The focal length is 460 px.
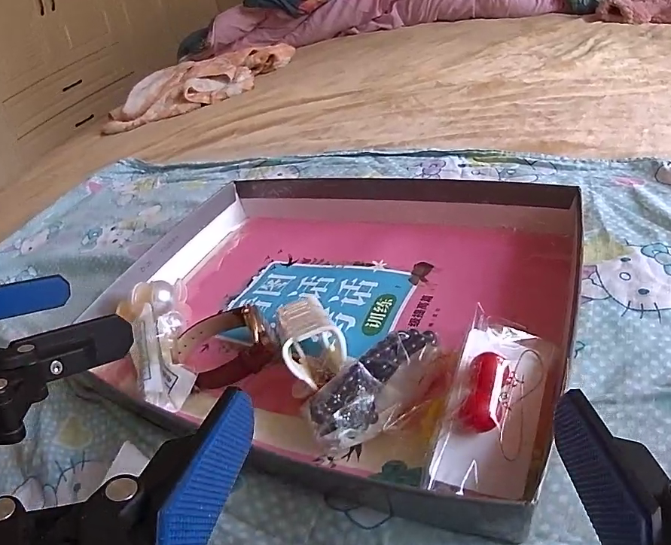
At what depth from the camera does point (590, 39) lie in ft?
2.643

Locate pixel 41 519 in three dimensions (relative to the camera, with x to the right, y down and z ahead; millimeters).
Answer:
(-62, 48, 69)

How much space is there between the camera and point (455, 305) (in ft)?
0.868

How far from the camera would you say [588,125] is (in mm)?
450

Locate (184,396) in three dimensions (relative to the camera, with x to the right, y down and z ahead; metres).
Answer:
(-0.084, 0.067, 0.238)

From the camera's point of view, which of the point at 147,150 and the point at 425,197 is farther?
the point at 147,150

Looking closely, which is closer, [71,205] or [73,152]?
[71,205]

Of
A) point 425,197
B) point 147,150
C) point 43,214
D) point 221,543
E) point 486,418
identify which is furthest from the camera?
point 147,150

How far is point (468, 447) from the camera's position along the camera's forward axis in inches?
6.51

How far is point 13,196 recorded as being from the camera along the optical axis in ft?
2.967

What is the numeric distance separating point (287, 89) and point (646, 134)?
2.199 ft

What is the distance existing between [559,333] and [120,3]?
2.747m

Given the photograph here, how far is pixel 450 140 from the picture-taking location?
47.2 centimetres

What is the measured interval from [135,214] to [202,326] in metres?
0.300

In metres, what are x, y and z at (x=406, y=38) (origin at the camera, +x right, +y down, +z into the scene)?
(0.172, -0.626, 1.116)

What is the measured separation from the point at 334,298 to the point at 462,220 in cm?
11.3

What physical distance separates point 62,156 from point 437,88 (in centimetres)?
97.1

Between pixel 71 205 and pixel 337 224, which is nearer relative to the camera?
pixel 337 224

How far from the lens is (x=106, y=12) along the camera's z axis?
201.3cm

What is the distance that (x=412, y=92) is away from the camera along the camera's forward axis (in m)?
0.646

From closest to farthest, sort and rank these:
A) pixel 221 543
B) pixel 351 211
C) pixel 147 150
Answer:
pixel 221 543
pixel 351 211
pixel 147 150

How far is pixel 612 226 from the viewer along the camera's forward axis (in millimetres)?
290

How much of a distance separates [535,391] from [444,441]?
4.3cm
